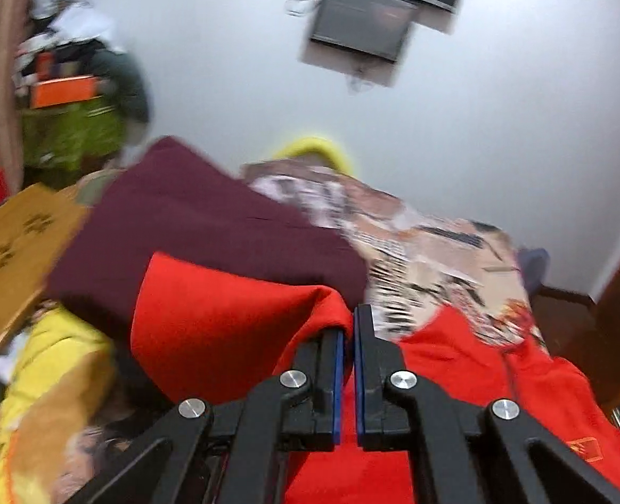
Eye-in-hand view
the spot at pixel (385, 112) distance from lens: 130.2 cm
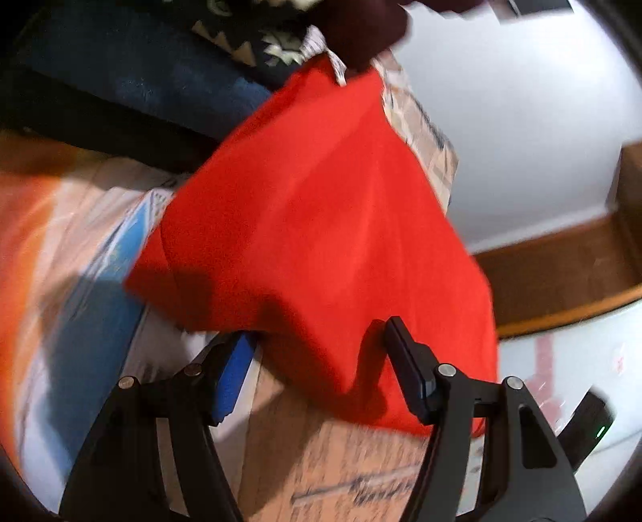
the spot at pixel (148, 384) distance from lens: 6.1 cm
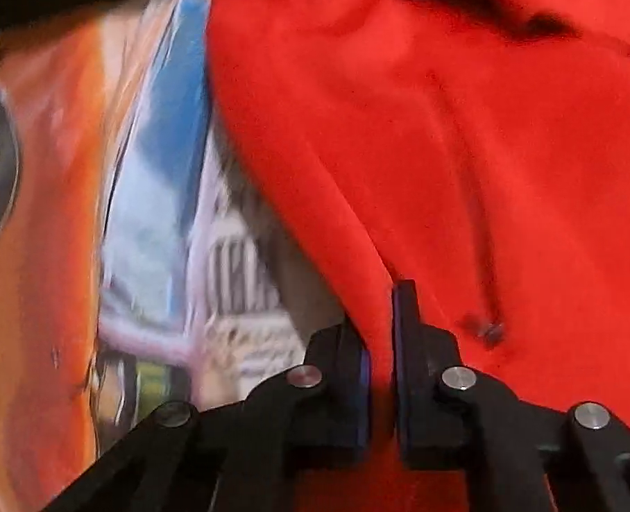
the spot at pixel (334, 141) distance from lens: 16.4 cm
